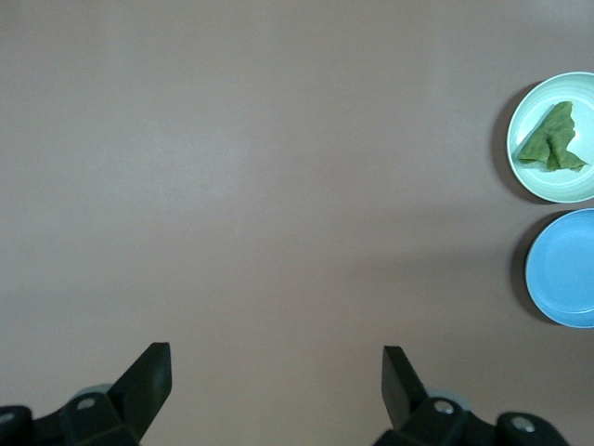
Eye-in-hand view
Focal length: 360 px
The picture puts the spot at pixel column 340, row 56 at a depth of 57 centimeters.
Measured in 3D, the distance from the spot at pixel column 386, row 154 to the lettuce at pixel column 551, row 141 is 25 centimeters.
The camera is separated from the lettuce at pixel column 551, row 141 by 55 centimeters.
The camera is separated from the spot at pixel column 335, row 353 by 62 centimeters.
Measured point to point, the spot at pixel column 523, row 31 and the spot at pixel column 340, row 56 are 29 centimeters apart.
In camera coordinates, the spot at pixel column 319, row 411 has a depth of 63 centimeters.
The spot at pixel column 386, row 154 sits 59 centimeters from the camera.
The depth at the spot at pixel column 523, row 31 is 56 centimeters.
